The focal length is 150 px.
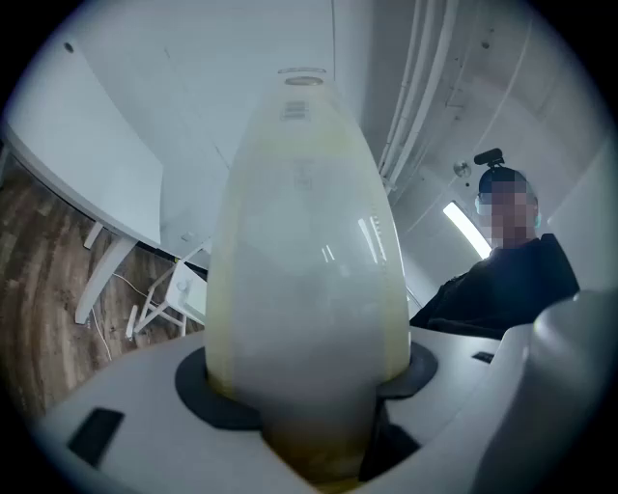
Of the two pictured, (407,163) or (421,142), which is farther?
(407,163)

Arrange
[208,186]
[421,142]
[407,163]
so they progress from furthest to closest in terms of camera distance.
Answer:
[407,163], [421,142], [208,186]

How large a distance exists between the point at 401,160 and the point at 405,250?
1612 mm

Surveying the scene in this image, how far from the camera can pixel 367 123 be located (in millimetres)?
1355

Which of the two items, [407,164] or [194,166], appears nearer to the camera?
[194,166]

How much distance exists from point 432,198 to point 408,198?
412 mm

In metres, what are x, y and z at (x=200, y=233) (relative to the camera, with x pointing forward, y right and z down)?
(1.247, -1.078, -0.133)

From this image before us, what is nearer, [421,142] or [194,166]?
[194,166]

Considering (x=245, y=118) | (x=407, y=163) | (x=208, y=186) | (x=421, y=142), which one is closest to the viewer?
(x=245, y=118)

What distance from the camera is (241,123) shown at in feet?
2.551

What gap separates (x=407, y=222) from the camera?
2.349 m

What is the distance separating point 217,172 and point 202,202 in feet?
0.962

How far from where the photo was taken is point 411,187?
7.104ft

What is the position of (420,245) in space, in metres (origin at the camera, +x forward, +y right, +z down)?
(2.235, 1.980, -0.033)

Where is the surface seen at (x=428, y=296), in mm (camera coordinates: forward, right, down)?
(2105, 2117, 881)

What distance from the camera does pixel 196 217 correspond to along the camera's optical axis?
43.48 inches

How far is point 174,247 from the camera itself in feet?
3.740

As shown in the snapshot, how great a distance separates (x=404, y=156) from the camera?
1.285m

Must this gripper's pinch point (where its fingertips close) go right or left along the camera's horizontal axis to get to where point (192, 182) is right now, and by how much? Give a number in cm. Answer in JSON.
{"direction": "left", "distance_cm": 88.5}

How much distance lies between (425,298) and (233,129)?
11.119ft

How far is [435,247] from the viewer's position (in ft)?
6.810

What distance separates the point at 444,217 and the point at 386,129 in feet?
5.440

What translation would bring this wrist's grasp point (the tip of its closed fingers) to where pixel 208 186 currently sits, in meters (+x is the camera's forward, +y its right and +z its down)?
(0.872, -0.817, -0.541)

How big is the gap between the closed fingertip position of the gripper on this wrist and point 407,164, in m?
2.607

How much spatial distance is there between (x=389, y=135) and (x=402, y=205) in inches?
58.18

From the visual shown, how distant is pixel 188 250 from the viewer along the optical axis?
4.227 feet
